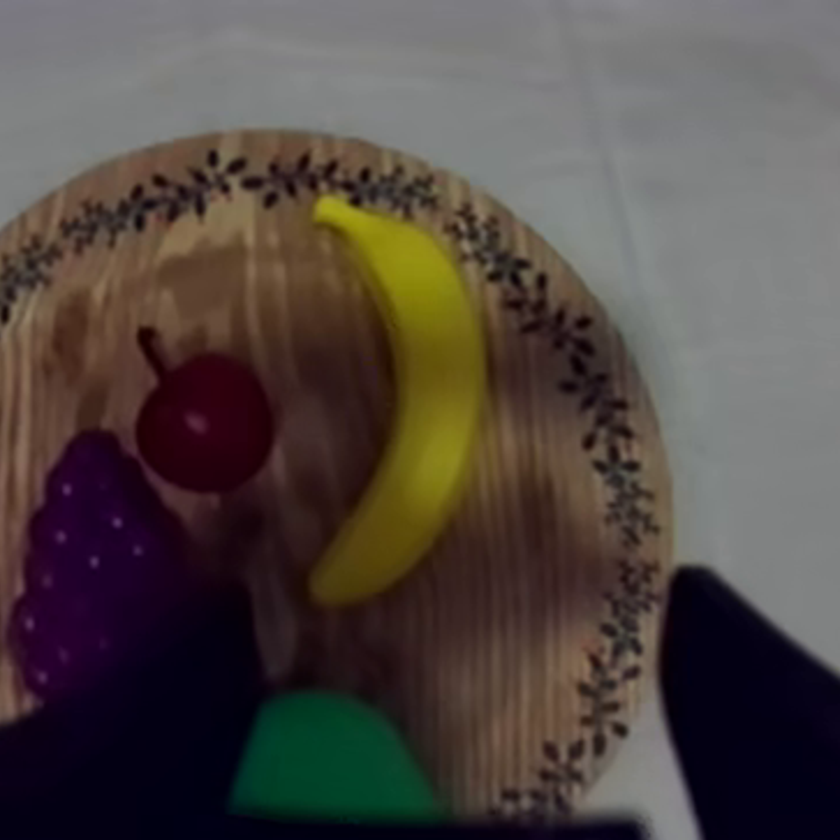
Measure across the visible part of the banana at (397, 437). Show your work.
True size ≈ 12.7 cm
Endpoints: (395, 582), (400, 224)
Size in pixels = √((400 − 395)² + (582 − 224)²) = 358 px
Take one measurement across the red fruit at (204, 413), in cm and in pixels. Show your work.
True size ≈ 4.5 cm
Endpoints: (203, 491), (206, 355)
Size in pixels = √((206 − 203)² + (491 − 355)²) = 136 px
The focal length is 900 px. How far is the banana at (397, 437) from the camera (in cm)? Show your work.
Distance from the camera = focal length × true size / size in pixels = 900 × 12.7 / 358 = 31.9 cm
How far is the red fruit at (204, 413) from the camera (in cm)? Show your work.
Distance from the camera = focal length × true size / size in pixels = 900 × 4.5 / 136 = 29.8 cm
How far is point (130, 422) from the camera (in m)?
0.311
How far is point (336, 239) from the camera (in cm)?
33.4
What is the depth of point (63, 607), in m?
0.254
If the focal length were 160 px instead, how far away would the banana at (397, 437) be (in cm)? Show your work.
Distance from the camera = focal length × true size / size in pixels = 160 × 12.7 / 358 = 5.7 cm
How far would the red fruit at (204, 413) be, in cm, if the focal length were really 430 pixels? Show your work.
Distance from the camera = focal length × true size / size in pixels = 430 × 4.5 / 136 = 14.2 cm
